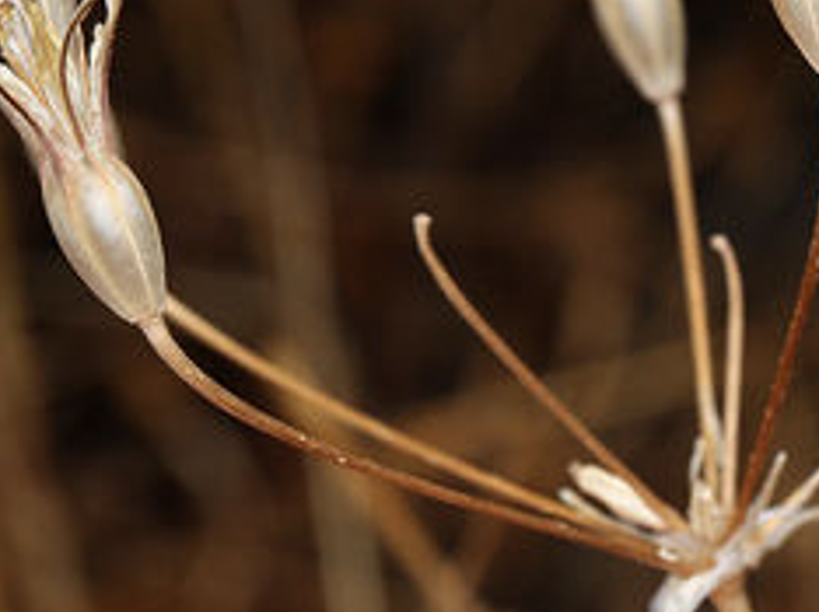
- the curved stem at (372, 466) length: 2.7 centimeters.
- range to the curved stem at (372, 466): 14.7 centimeters.
- lens-to-cream-colored capsule at (638, 15) distance: 17.9 centimeters.
